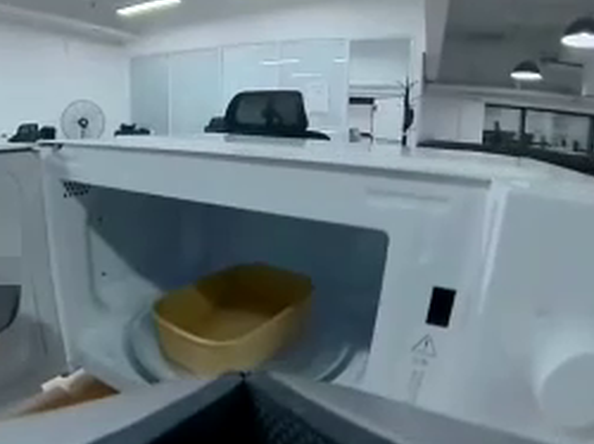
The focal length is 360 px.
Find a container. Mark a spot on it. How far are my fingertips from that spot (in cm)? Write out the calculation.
Where the fingertips would meet: at (225, 364), depth ~ 10.7 cm
Container: at (229, 314), depth ~ 41.1 cm
Forward = object depth - fingertip depth = 41.1 - 10.7 = 30.4 cm
Right of the fingertips ~ -1.5 cm
Down from the fingertips ~ 8.7 cm
Straight-line distance = sqrt(forward**2 + right**2 + down**2) = sqrt(30.4**2 + (-1.5)**2 + 8.7**2) = 31.7 cm
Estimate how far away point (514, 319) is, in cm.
14.4
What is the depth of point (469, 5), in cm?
447.0
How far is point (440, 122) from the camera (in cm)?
646.5
